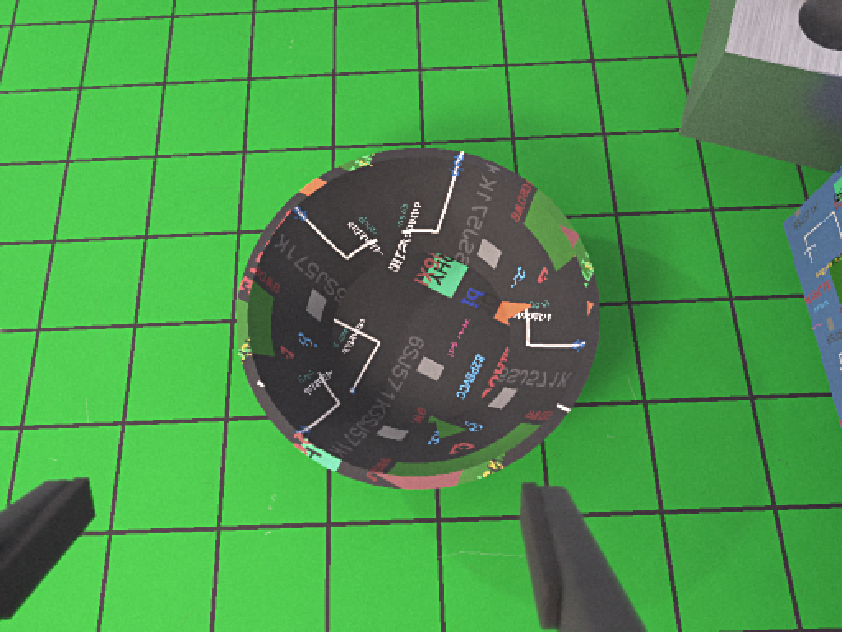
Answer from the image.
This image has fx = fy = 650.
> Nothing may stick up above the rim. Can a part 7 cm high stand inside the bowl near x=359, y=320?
nope
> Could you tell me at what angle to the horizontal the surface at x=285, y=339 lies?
55°
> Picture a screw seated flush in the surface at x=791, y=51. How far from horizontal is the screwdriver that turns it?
90°
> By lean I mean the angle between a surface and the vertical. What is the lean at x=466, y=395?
90°
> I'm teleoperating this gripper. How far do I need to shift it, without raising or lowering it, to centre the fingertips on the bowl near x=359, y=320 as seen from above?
8 cm
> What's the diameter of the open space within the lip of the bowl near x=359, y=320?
12 cm
